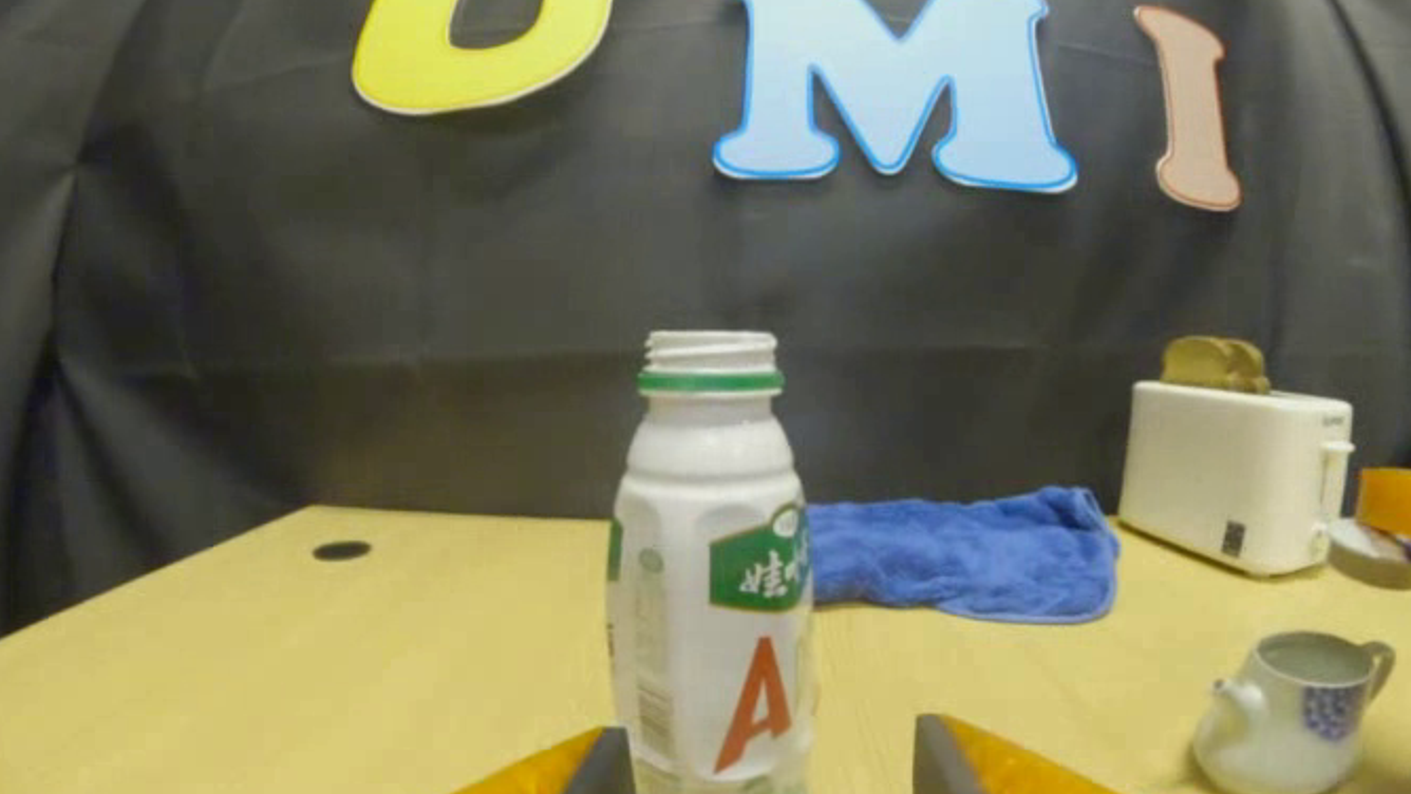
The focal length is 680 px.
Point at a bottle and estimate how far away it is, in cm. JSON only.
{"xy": [712, 520], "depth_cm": 17.6}
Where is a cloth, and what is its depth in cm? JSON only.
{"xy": [1012, 558], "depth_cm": 49.9}
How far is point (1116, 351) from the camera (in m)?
0.634
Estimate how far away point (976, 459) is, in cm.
65.1
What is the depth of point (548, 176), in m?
0.601
